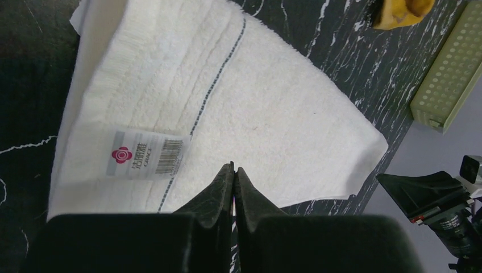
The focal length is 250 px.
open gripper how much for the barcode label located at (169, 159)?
~0.6 inches
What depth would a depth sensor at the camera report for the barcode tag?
~5.8 inches
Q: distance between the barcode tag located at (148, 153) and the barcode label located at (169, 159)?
~0.7 inches
